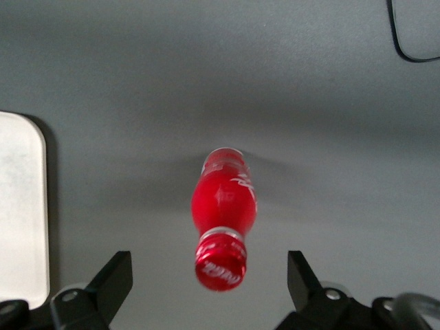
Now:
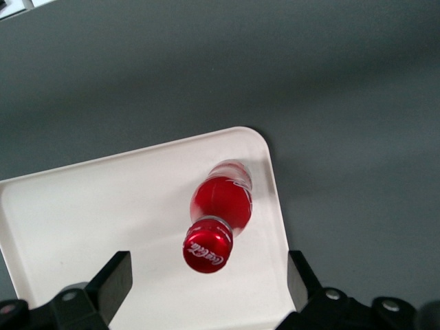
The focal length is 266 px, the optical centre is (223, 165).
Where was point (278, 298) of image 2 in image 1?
[30, 286]
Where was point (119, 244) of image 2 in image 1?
out of view
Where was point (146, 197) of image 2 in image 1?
out of view
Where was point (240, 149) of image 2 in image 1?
[20, 139]
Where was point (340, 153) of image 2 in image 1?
[119, 179]
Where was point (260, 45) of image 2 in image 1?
[64, 41]
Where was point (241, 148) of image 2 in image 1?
[22, 139]
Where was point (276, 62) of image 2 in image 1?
[77, 67]
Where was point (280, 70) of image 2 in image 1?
[78, 76]
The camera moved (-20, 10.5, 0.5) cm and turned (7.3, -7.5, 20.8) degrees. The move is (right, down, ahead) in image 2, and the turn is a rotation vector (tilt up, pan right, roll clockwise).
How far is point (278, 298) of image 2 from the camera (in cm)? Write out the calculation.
Match in image 1: (30, 286)
Lens distortion: small
With the camera's turn undone = (30, 286) rotated by (-7.3, 7.5, -20.8) degrees = (125, 375)
Parallax in x = 125 - 278 = -153 px
Pixels from centre = 125 - 223 = -98 px
Depth = (focal length · move right - pixels from centre · move ahead) / parallax = (266 · (-20) - (-98) · 0.5) / (-153) = (-5320 - (-49)) / (-153) = -5271 / (-153) = 34.5 cm
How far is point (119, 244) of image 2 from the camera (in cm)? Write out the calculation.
Match in image 1: out of view, so can't triangulate
Estimated depth ≈ 34.6 cm
